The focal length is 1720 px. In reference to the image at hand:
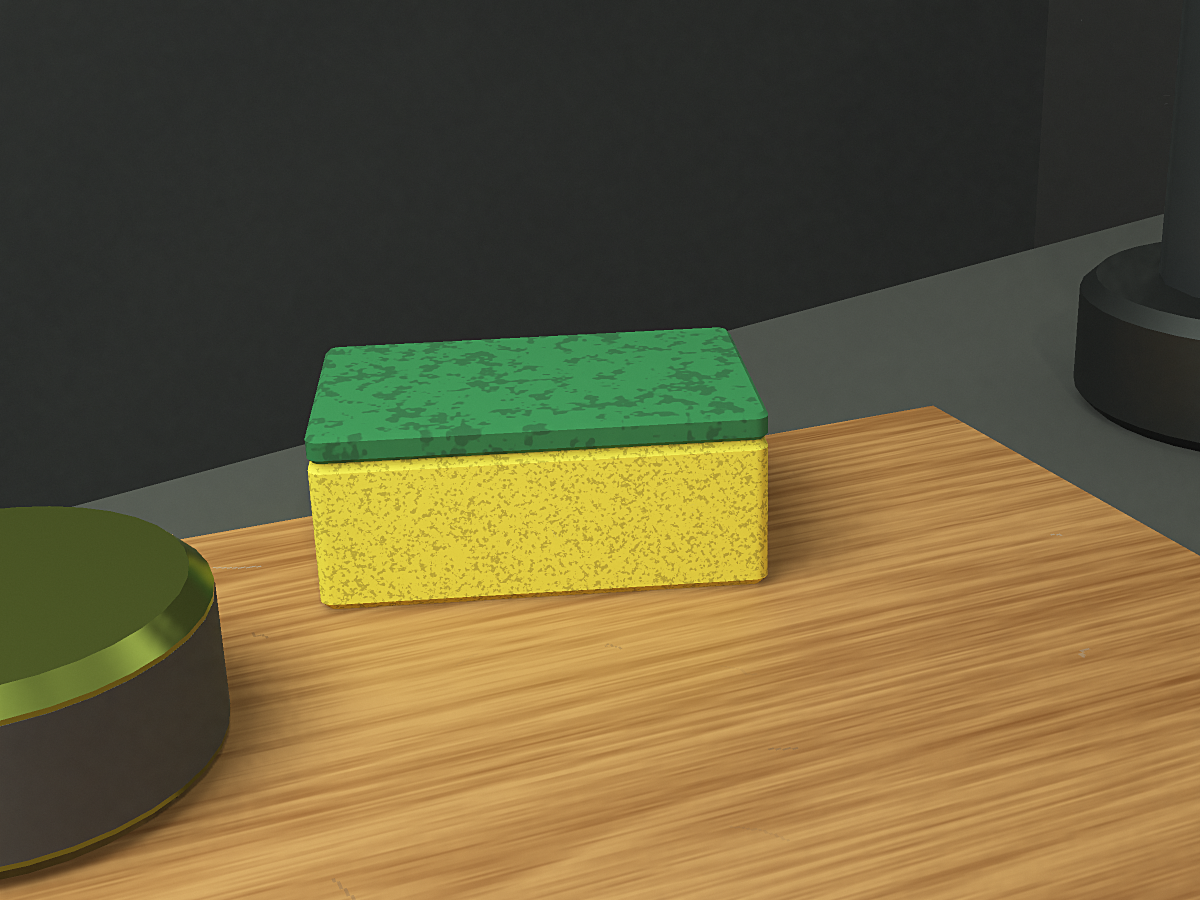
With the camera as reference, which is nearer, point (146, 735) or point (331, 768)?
point (146, 735)

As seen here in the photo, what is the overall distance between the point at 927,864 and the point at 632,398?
131 mm

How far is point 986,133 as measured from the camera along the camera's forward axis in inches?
41.83

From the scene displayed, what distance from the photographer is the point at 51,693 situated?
27.4 centimetres

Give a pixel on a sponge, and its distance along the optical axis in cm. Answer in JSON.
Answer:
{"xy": [537, 468], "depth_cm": 36.1}

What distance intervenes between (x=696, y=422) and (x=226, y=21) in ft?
1.521

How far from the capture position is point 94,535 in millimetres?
325

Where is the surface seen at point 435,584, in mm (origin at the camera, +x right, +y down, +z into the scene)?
(-35, 29, 369)

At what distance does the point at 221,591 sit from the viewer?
15.03 inches

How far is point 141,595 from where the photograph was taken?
30.0 cm

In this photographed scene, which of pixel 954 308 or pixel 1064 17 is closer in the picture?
pixel 954 308

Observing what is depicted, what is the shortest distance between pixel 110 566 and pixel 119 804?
0.047 m

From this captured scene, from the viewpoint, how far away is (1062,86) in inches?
107.58

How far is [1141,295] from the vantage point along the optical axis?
0.455 metres

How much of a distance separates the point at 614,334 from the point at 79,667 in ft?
0.574

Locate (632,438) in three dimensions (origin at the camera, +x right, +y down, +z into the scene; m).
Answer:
(0.007, -0.002, 0.360)

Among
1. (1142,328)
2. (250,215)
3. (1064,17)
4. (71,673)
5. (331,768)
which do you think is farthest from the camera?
(1064,17)

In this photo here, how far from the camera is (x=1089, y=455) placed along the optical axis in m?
0.444
